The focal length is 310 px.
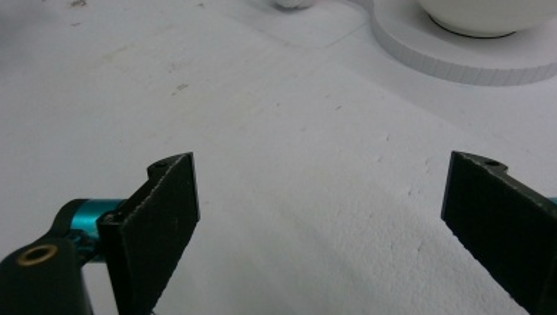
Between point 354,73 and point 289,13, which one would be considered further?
point 289,13

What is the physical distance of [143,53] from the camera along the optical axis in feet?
0.95

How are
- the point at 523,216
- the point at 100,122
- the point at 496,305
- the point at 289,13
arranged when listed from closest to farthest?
the point at 523,216 < the point at 496,305 < the point at 100,122 < the point at 289,13

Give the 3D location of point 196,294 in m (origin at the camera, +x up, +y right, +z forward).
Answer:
(-0.065, -0.038, 0.148)

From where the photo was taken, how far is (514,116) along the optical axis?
0.675ft

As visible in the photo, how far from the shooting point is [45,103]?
254 millimetres

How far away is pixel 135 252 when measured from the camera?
0.225 feet

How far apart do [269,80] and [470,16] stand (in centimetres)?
15.3

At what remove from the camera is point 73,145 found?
0.22 metres

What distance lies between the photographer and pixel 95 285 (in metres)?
0.15

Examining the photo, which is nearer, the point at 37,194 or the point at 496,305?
the point at 496,305

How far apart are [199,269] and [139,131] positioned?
11.8cm

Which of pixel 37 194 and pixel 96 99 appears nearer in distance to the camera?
pixel 37 194

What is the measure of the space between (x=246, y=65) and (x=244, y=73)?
0.01 meters

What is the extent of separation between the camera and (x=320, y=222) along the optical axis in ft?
0.55

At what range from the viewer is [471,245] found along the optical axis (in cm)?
8.7

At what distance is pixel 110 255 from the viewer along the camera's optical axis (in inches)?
2.62

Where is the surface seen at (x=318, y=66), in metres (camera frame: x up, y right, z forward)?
(0.076, 0.033, 0.258)

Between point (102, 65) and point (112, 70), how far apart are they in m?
0.02

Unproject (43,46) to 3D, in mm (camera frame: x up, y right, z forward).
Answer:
(111, -235, 316)

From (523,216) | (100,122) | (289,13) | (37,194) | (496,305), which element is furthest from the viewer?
(289,13)

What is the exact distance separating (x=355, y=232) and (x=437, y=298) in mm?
47

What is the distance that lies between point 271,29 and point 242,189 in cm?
18.4
